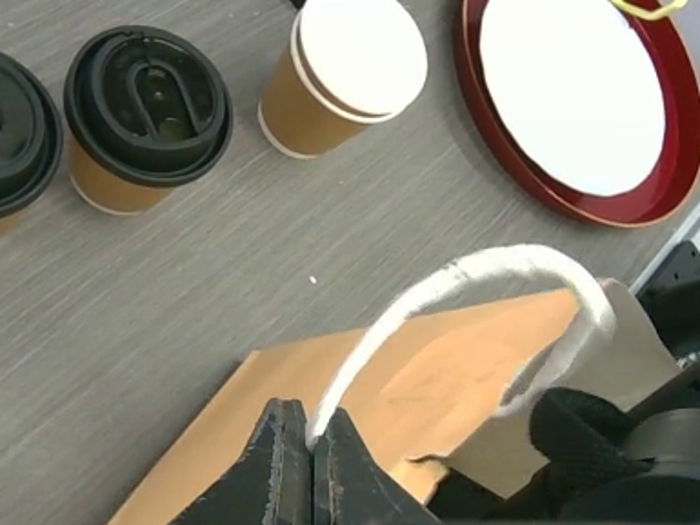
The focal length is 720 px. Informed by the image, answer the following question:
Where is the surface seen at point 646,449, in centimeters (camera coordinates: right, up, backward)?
(6.7, -4.2, -16.0)

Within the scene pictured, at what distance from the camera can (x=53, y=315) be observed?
0.415 metres

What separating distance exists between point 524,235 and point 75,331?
376 mm

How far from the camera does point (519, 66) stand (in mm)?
630

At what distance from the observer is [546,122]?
62.8cm

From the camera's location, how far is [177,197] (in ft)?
1.559

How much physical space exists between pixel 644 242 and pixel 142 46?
50.9cm

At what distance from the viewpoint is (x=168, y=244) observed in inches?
18.22

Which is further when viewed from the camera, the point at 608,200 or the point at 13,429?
the point at 608,200

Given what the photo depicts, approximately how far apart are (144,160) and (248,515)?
1.017 ft

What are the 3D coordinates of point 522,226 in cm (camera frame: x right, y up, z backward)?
(14.7, 3.0, -62.1)

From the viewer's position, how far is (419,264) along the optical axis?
556mm

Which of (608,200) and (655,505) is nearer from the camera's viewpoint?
(655,505)

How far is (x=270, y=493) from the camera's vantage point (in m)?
0.090

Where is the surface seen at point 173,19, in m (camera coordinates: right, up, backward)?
(-0.124, 0.170, -0.511)

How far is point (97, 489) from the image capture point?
1.310ft

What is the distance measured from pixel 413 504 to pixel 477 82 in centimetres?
55.6

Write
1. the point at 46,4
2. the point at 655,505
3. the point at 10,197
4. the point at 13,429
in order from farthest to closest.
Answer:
the point at 46,4, the point at 13,429, the point at 10,197, the point at 655,505

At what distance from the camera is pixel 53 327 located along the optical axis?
41.3 cm

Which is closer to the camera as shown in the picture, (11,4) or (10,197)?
(10,197)

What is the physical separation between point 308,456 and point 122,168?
11.50 inches

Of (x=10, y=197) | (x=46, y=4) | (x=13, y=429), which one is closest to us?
(x=10, y=197)

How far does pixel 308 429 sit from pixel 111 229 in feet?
1.186
